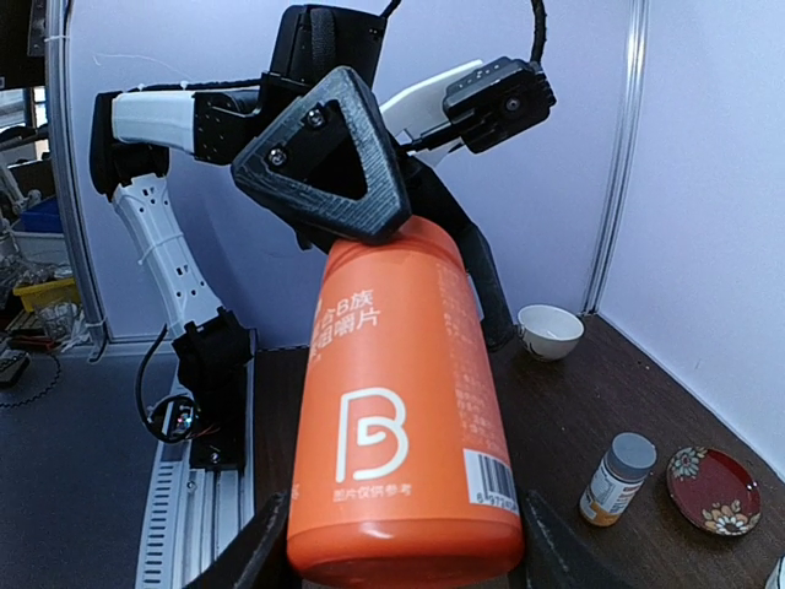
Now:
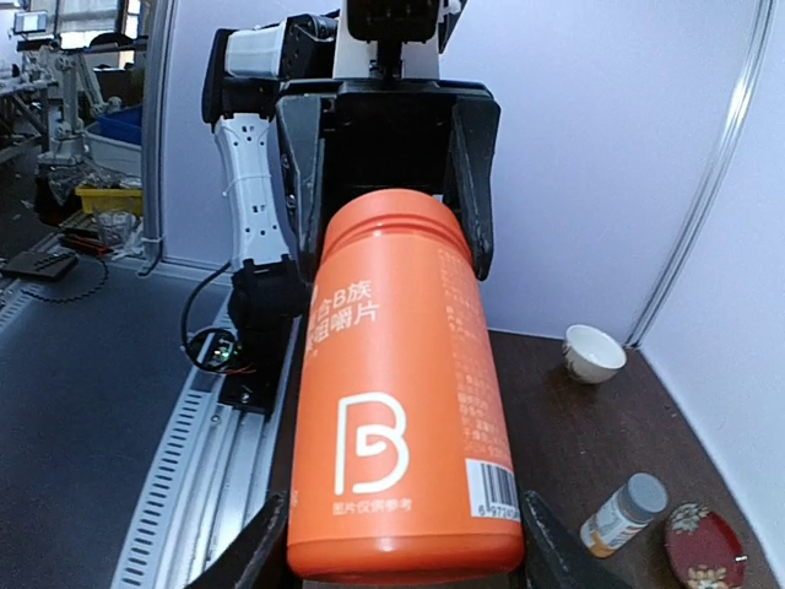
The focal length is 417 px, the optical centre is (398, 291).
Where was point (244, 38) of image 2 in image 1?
[133, 104]
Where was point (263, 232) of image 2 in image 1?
[193, 292]
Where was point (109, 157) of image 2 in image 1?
[39, 251]
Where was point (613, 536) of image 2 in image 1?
[613, 502]
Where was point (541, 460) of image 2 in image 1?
[523, 447]
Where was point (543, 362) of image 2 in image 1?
[503, 351]
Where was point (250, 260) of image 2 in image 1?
[191, 323]
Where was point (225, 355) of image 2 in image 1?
[188, 420]
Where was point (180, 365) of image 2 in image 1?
[146, 441]
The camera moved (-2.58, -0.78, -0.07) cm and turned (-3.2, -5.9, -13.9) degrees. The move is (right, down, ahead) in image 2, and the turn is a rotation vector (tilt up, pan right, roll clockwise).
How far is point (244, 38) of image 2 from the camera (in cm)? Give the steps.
Same point in image 1: (133, 104)
Lens distortion: too large to triangulate
Estimated depth: about 37.3 cm
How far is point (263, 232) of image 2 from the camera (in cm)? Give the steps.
Same point in image 1: (193, 292)
Lens distortion: too large to triangulate
Estimated depth: about 46.2 cm
